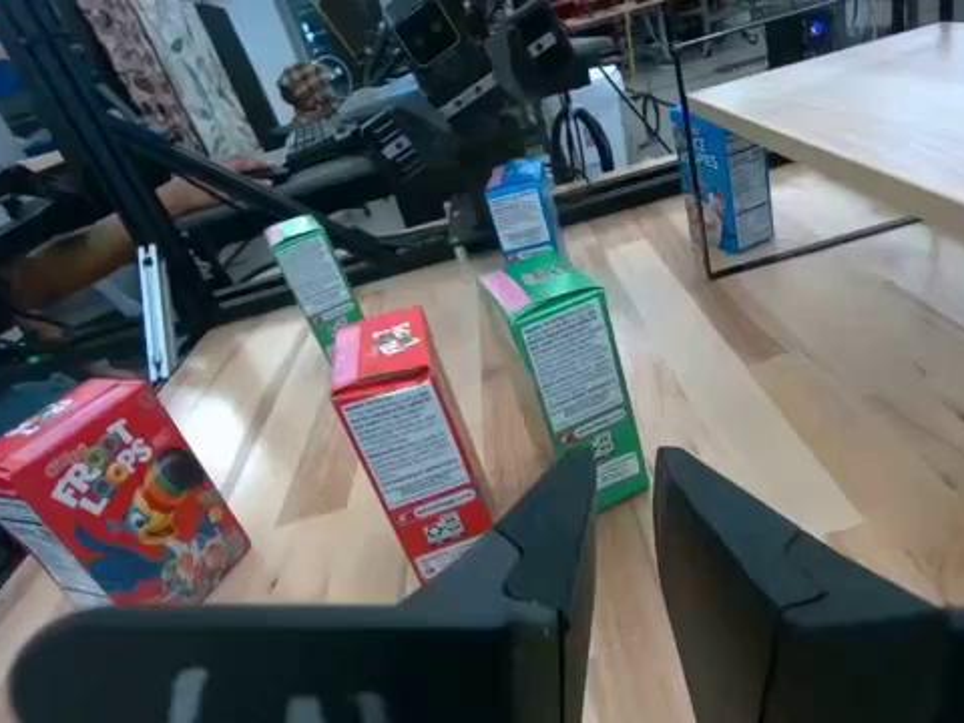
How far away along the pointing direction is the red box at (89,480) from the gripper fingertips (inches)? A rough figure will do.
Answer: Around 7 inches.
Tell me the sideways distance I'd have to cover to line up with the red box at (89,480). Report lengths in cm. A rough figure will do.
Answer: 23 centimeters to the left.
